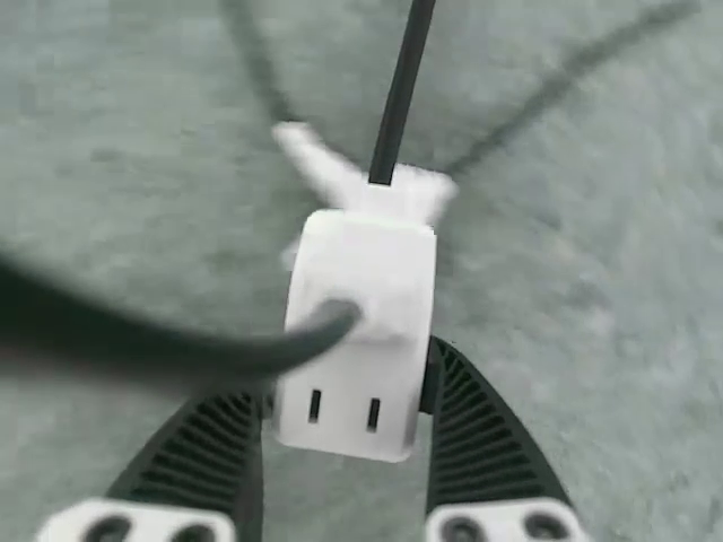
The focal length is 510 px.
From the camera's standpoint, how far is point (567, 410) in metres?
0.190

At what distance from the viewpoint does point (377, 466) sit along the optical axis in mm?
183

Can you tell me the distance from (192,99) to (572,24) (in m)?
0.148

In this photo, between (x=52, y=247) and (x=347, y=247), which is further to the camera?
(x=52, y=247)

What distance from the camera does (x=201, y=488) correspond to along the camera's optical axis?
83 millimetres

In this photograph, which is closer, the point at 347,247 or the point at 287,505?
the point at 347,247

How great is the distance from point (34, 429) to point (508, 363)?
0.552 ft

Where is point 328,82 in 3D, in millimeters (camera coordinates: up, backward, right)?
(68, -192, -10)

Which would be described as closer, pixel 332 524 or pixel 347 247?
pixel 347 247

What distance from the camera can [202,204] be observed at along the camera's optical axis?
0.184m

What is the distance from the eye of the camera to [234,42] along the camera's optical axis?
0.189 meters

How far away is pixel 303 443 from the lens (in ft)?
0.370

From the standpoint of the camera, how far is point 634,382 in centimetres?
19.2

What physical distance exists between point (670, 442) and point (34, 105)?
0.261 meters

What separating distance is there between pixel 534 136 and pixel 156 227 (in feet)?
0.473

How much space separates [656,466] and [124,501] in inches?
7.48

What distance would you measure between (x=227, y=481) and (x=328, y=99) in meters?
0.144

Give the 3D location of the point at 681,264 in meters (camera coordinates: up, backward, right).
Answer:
(0.000, -0.197, 0.124)

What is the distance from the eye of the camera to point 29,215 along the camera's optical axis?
17.9 centimetres

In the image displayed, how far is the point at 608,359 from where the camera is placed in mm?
192

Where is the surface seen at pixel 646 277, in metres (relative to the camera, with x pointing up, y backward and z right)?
(-0.005, -0.195, 0.110)
